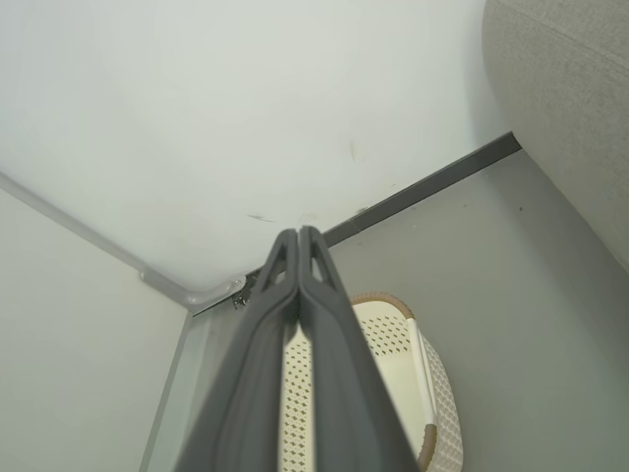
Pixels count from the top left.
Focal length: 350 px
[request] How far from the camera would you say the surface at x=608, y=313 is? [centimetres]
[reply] Depth: 43.6 cm.
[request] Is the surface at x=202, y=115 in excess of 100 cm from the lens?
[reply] Nope.
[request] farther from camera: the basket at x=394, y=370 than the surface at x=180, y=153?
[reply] Nope.
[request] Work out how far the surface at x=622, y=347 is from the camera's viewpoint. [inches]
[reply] The depth is 16.1 in.
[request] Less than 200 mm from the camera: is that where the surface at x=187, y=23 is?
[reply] Nope.
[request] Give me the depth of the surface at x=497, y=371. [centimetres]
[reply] Around 47.3 cm.
